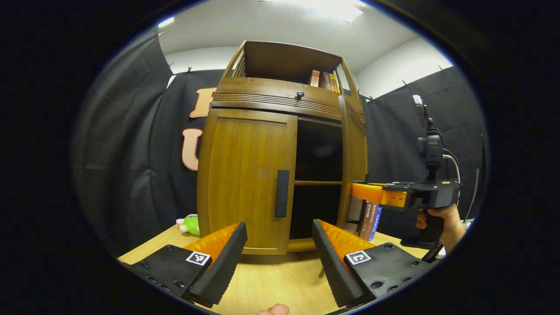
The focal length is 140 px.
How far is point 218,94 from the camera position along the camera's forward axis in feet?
1.227

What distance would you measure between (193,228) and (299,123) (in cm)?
67.9

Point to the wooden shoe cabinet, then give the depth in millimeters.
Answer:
(262, 105), 393 millimeters

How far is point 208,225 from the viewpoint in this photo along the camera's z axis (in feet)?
1.081

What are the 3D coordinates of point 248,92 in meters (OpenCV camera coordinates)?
(-0.099, -0.246, 0.396)

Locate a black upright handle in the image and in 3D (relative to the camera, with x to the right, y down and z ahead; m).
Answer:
[282,193], at (0.008, 0.100, 0.350)

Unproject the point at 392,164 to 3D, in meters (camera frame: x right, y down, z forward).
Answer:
(0.952, 0.047, 0.896)

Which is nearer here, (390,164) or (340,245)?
(340,245)

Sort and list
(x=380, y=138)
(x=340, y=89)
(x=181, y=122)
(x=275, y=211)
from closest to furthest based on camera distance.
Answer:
(x=275, y=211)
(x=340, y=89)
(x=181, y=122)
(x=380, y=138)

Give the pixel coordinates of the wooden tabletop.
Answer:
[271, 284]

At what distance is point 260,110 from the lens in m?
0.397

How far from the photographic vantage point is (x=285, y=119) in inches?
15.73

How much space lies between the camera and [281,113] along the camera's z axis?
0.411 metres

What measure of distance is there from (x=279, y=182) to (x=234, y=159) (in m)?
0.138

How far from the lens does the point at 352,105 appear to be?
1.490ft

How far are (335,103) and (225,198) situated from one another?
50.9 cm

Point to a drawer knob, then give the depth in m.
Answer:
(300, 94), 0.404 m

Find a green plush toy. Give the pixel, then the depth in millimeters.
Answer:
[190, 224], 484 millimeters

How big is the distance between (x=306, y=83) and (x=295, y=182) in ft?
2.624

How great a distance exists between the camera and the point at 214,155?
350mm

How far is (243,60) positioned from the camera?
0.606 metres

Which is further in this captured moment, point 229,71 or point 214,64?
point 214,64
